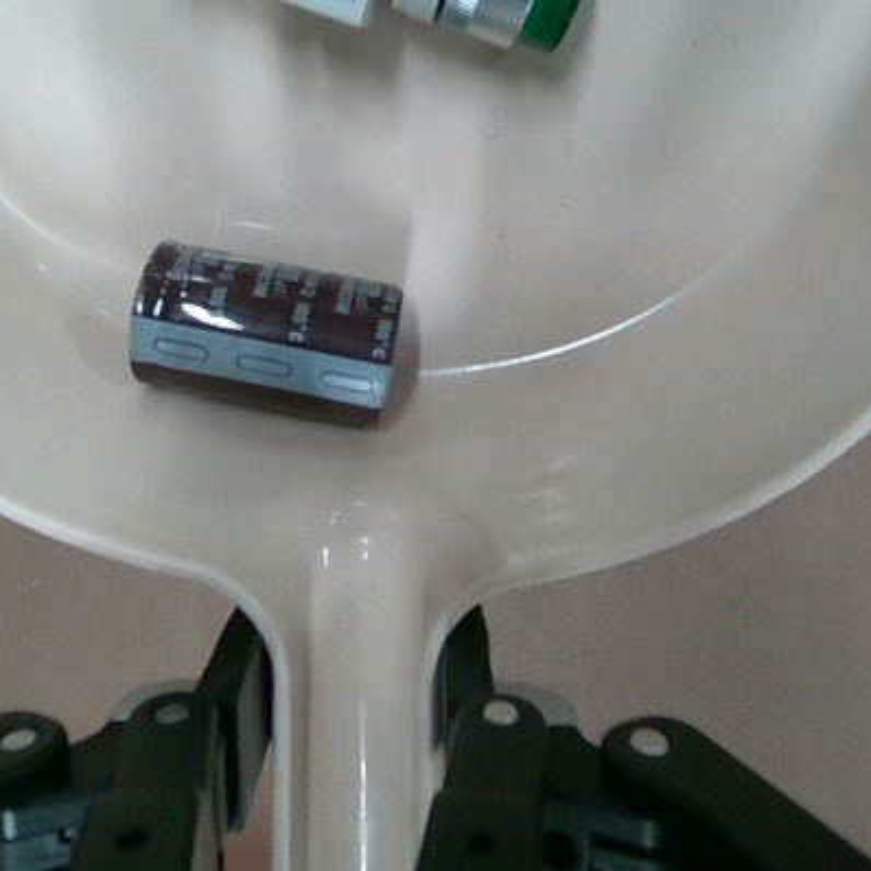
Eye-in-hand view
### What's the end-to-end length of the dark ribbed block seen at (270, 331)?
Around 5.4 centimeters

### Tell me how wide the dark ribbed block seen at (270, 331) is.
Around 3.0 centimeters

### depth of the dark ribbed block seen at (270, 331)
Around 17.9 centimeters

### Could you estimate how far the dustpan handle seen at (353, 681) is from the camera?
Around 13.4 centimeters

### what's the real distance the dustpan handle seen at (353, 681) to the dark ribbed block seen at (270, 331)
Around 7.5 centimeters

